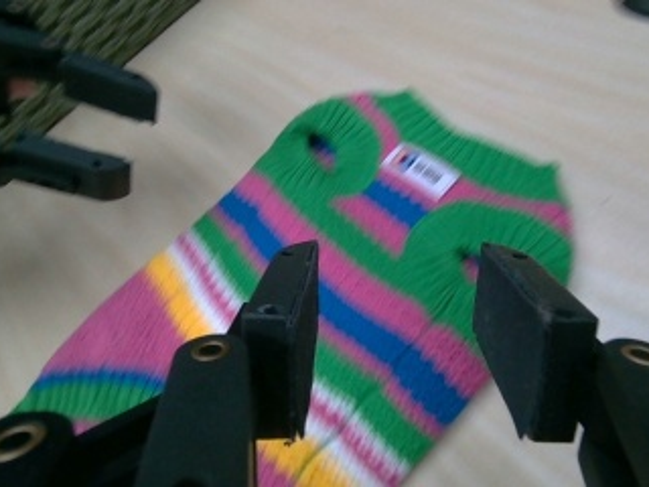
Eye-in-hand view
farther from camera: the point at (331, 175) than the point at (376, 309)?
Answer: yes
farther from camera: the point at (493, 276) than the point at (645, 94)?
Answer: no
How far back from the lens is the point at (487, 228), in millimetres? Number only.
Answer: 182
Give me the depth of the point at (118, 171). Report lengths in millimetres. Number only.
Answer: 187
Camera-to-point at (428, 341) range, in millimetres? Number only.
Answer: 168
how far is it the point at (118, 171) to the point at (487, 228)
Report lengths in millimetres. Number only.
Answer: 155
